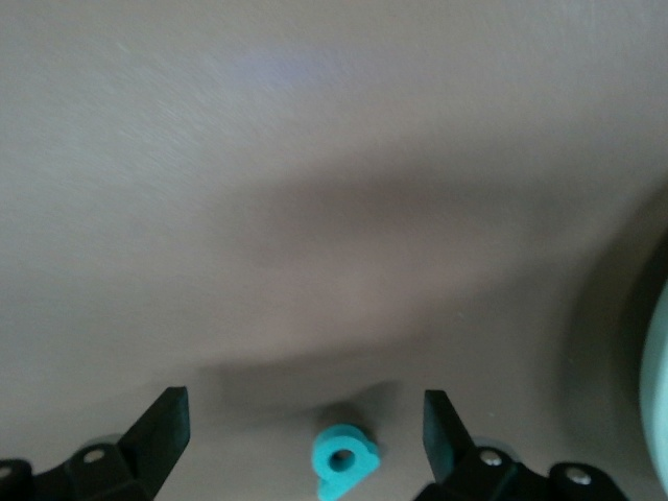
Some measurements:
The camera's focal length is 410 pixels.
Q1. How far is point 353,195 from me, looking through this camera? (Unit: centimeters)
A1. 15 centimeters

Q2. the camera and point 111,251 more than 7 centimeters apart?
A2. Yep

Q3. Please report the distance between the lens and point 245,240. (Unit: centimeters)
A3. 15 centimeters

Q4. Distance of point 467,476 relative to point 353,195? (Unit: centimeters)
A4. 10 centimeters

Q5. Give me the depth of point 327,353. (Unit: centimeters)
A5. 16 centimeters

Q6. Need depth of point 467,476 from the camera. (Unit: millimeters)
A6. 98 millimeters

